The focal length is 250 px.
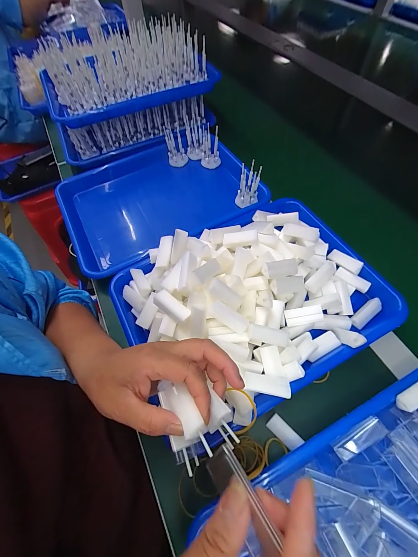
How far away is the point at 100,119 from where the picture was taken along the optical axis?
0.446 meters

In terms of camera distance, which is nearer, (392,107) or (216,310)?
(216,310)

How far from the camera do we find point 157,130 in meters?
0.536

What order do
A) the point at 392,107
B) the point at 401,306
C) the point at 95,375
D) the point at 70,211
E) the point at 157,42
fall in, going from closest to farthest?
the point at 95,375 → the point at 401,306 → the point at 70,211 → the point at 157,42 → the point at 392,107

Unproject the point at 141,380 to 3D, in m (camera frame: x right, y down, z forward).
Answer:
(-0.054, 0.083, 0.201)

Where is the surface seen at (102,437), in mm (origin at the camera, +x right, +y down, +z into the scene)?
(-109, 163, 255)

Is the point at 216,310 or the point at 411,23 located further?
the point at 411,23

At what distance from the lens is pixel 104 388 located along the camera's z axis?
7.96 inches

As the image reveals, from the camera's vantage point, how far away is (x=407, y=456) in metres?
0.244

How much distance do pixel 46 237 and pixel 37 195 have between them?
0.532ft

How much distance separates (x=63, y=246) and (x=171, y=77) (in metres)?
0.777

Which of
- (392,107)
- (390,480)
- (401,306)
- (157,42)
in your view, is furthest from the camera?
(392,107)

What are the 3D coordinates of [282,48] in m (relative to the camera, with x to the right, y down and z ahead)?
(0.231, -0.726, 0.783)

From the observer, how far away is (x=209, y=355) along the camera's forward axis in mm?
213

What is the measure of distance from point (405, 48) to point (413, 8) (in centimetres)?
16.7

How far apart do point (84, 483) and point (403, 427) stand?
1.038 feet

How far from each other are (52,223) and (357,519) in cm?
112.3

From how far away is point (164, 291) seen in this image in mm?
293

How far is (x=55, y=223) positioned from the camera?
962 mm

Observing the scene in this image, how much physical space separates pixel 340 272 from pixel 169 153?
0.389 meters

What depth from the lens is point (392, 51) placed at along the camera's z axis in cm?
99.4

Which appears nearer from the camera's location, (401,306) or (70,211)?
(401,306)

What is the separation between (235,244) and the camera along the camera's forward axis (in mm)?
331
